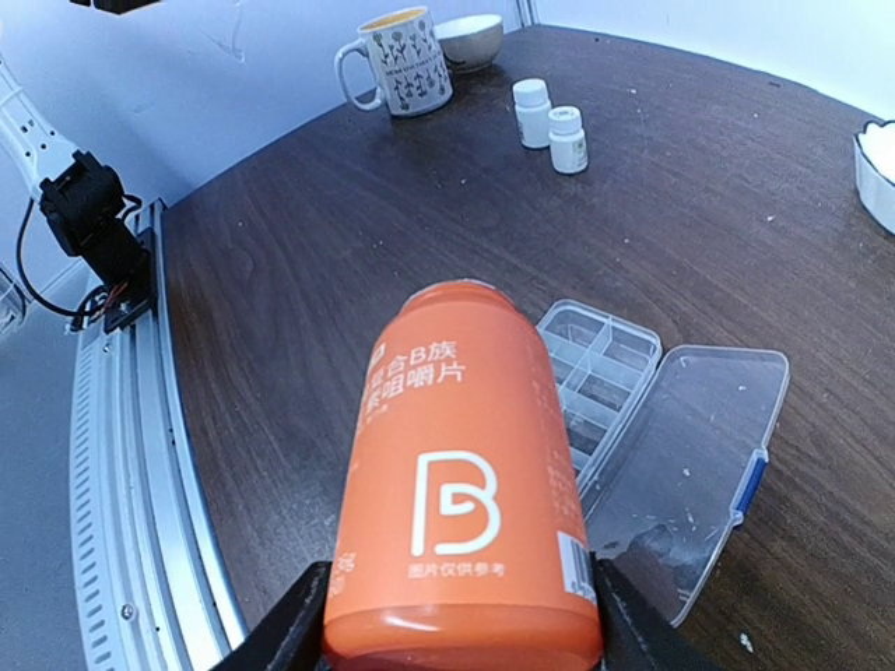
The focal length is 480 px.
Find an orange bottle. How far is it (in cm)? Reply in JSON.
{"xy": [462, 569], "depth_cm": 6.4}
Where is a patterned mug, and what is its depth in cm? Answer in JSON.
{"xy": [399, 45], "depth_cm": 45.5}
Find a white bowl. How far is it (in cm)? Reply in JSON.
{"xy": [470, 41], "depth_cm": 54.0}
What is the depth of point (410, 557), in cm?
6.7
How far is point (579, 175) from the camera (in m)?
0.363
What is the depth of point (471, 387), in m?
0.095
